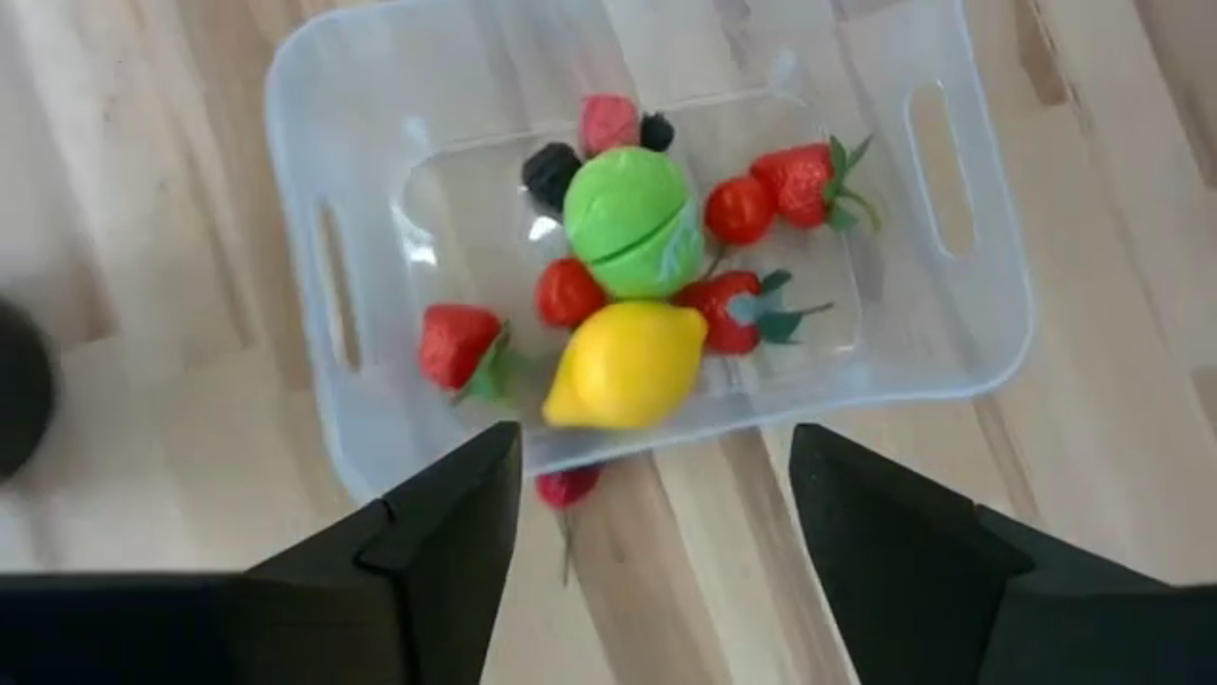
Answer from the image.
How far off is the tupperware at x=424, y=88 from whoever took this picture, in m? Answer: Approximately 0.242 m.
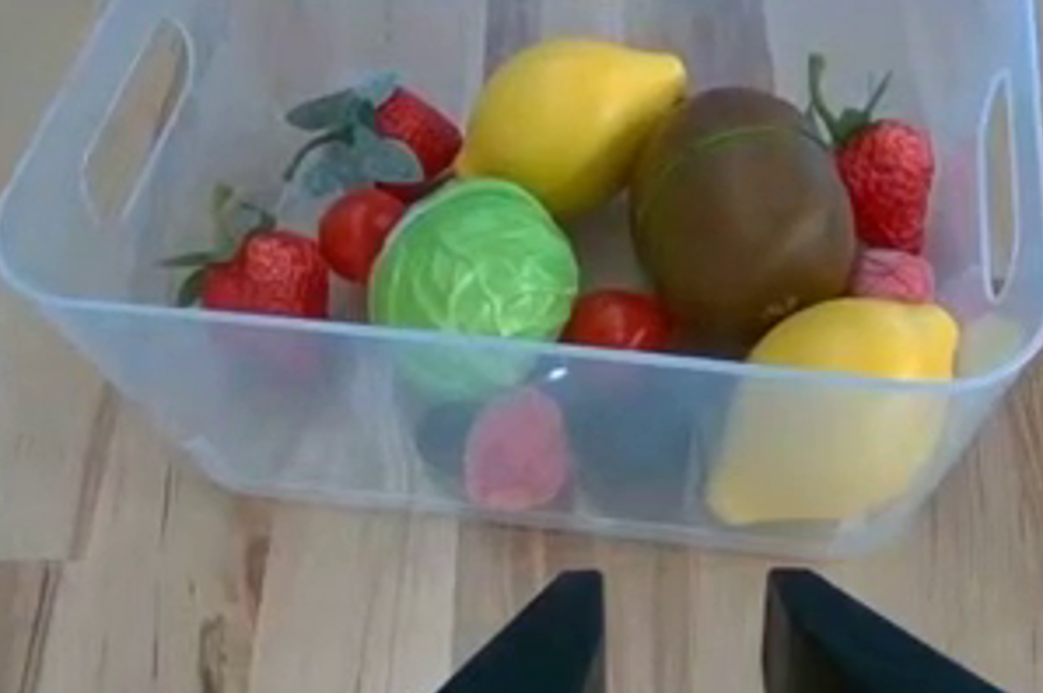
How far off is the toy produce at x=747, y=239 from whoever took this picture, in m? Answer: Approximately 0.258 m.
